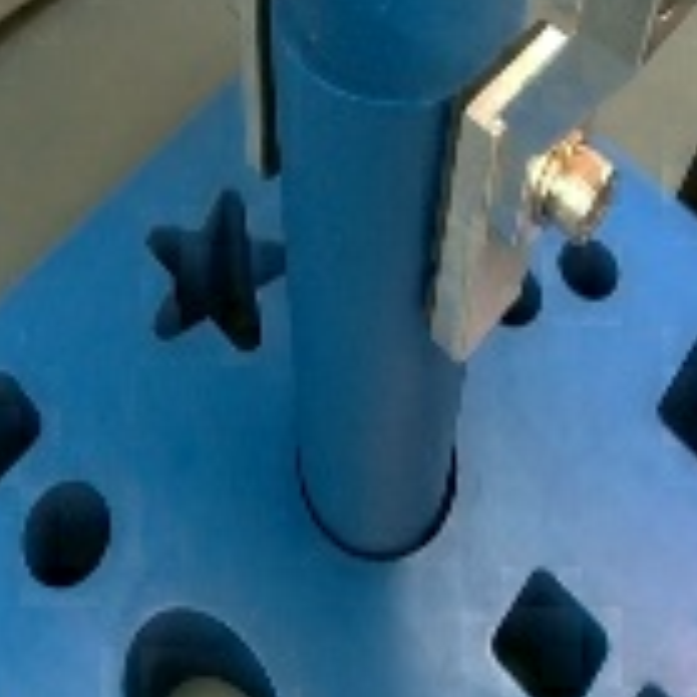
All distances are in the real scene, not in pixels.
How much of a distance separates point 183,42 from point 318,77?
25.2 cm

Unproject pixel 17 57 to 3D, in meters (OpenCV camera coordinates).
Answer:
(-0.144, -0.095, 0.339)

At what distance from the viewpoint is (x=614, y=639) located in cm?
19.7

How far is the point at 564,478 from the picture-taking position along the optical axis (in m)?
0.214

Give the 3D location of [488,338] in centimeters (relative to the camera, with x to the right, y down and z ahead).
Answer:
(4.1, -0.2, 23.1)

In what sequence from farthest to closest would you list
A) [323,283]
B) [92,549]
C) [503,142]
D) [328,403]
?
[92,549] > [328,403] > [323,283] > [503,142]

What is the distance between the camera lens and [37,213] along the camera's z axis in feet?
1.000

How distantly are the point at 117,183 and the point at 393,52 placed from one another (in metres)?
0.219

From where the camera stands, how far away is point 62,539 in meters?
0.219

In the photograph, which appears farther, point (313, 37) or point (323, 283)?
point (323, 283)

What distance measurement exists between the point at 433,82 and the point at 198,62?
249 mm

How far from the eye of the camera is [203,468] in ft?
0.691

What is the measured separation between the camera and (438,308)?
0.445ft

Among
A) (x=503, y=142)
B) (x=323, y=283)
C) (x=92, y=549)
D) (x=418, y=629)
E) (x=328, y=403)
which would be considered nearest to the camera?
(x=503, y=142)

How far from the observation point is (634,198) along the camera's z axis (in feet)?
0.838

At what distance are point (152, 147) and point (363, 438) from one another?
0.191 meters

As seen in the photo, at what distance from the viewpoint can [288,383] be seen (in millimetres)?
222

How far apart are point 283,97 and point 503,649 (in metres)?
0.157

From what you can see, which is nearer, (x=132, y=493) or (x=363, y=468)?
(x=363, y=468)

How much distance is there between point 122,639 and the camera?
191 millimetres

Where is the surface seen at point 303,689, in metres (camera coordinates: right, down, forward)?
(-0.011, 0.062, 0.188)

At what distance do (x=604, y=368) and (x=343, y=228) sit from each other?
126 millimetres

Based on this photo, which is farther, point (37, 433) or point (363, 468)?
point (37, 433)
